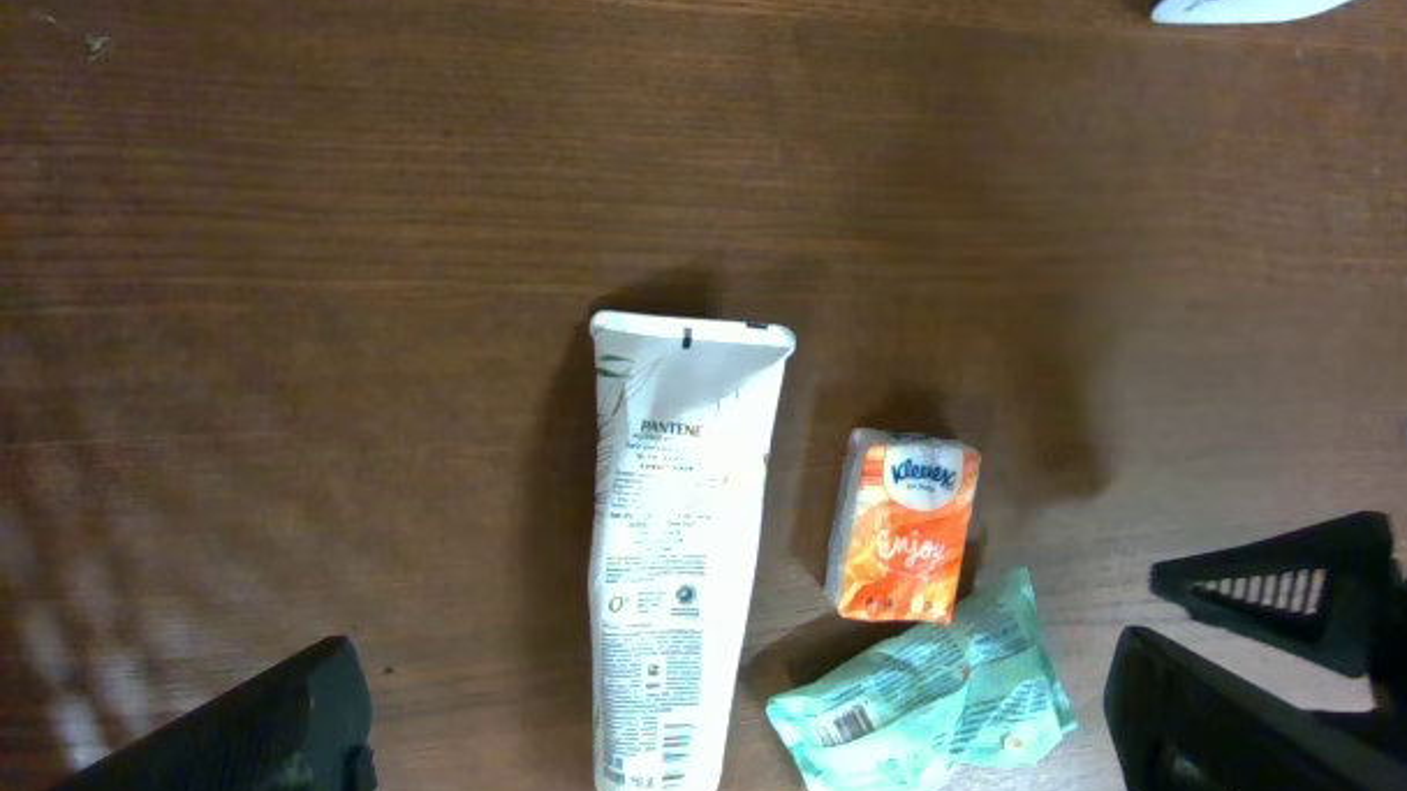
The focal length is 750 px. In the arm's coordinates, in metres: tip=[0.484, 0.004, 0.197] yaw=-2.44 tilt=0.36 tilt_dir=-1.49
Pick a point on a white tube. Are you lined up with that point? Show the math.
White tube: at (686, 371)
Going straight down, the gripper lands at: (629, 423)
Gap right in the picture ≈ 0.020 m
Gap up in the picture ≈ 0.018 m
Picture right, in the arm's axes = (cos(yaw), sin(yaw)) = (cos(-2.44), sin(-2.44)) = (-0.764, -0.645)
Picture up, in the arm's axes = (-sin(yaw), cos(yaw)) = (0.645, -0.764)
Move = gap right * picture right + gap up * picture up = 0.020 * (-0.764, -0.645) + 0.018 * (0.645, -0.764) = (-0.004, -0.027) m
New position = tip + move = (0.484, 0.004) + (-0.004, -0.027) = (0.480, -0.023) m
Distance to move = sqrt((-0.004)^2 + (-0.027)^2) = 0.027 m
Lined up (within 0.02 m)? 0.027 >= 0.02, so no
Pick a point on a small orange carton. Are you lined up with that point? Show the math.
Small orange carton: at (908, 491)
Going straight down, the gripper lands at: (629, 423)
Gap right in the picture ≈ 0.109 m
Gap up in the picture ≈ -0.031 m
Picture right, in the arm's axes = (cos(yaw), sin(yaw)) = (cos(-2.44), sin(-2.44)) = (-0.764, -0.645)
Picture up, in the arm's axes = (-sin(yaw), cos(yaw)) = (0.645, -0.764)
Move = gap right * picture right + gap up * picture up = 0.109 * (-0.764, -0.645) + (-0.031) * (0.645, -0.764) = (-0.103, -0.047) m
New position = tip + move = (0.484, 0.004) + (-0.103, -0.047) = (0.381, -0.043) m
Distance to move = sqrt((-0.103)^2 + (-0.047)^2) = 0.113 m
Lined up (within 0.02 m)? 0.113 >= 0.02, so no
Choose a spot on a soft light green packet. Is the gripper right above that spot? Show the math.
Soft light green packet: at (943, 699)
Going straight down, the gripper lands at: (629, 423)
Gap right in the picture ≈ 0.127 m
Gap up in the picture ≈ -0.121 m
Picture right, in the arm's axes = (cos(yaw), sin(yaw)) = (cos(-2.44), sin(-2.44)) = (-0.764, -0.645)
Picture up, in the arm's axes = (-sin(yaw), cos(yaw)) = (0.645, -0.764)
Move = gap right * picture right + gap up * picture up = 0.127 * (-0.764, -0.645) + (-0.121) * (0.645, -0.764) = (-0.175, 0.011) m
New position = tip + move = (0.484, 0.004) + (-0.175, 0.011) = (0.309, 0.015) m
Distance to move = sqrt((-0.175)^2 + 0.011^2) = 0.175 m
Lined up (within 0.02 m)? 0.175 >= 0.02, so no
